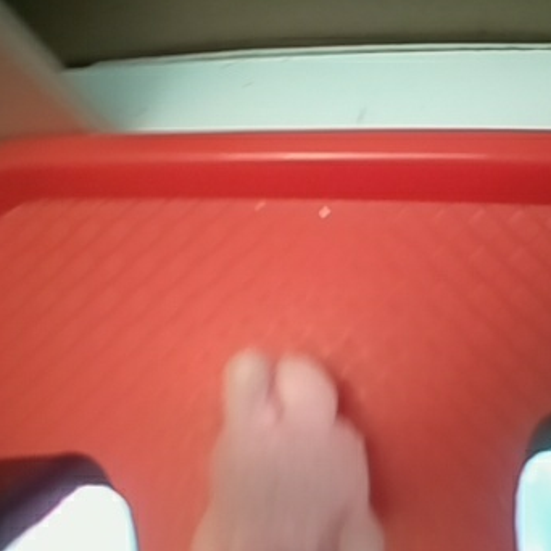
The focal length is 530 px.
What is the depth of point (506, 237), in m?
0.163
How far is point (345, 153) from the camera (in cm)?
15.8
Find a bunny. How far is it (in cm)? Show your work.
Position in the image: (287, 532)
Edge pixels: (210, 505), (382, 538)
Size in pixels = √((382 − 210)² + (538 − 505)²) = 175 px
Real size ≈ 4.3 cm
Depth = focal length × real size ÷ size in pixels = 530 × 4.3 ÷ 175 = 13.0 cm
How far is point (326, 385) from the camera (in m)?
0.134
